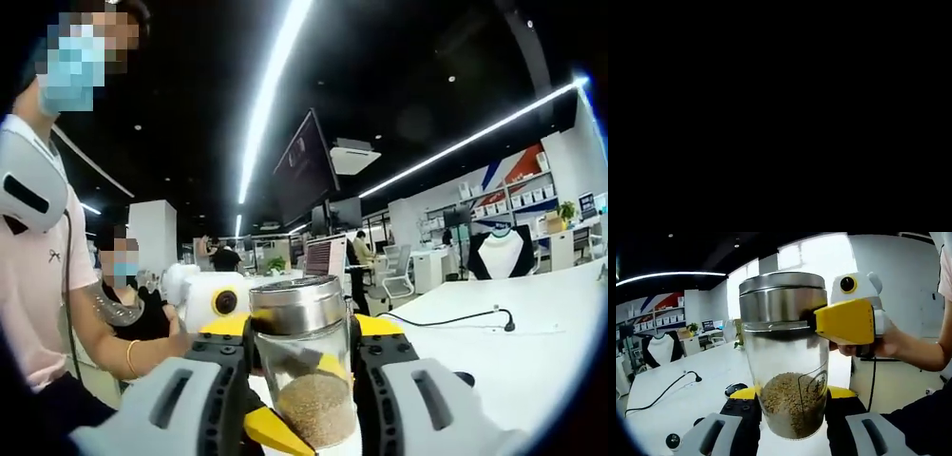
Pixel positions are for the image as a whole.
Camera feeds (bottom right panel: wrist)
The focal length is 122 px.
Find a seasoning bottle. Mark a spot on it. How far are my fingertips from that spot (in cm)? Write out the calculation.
Where the fingertips would meet: pixel (791, 380), depth ≈ 12.4 cm
Seasoning bottle: pixel (789, 369), depth ≈ 6.5 cm
Forward = object depth − fingertip depth = 6.5 − 12.4 = -5.9 cm
Right of the fingertips ≈ 0.0 cm
Down from the fingertips ≈ -3.1 cm
Distance = √(forward² + right² + down²) = √((-5.9)² + 0.0² + (-3.1)²) = 6.7 cm
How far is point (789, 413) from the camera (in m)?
0.070
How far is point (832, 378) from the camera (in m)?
0.426
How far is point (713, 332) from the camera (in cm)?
255.0
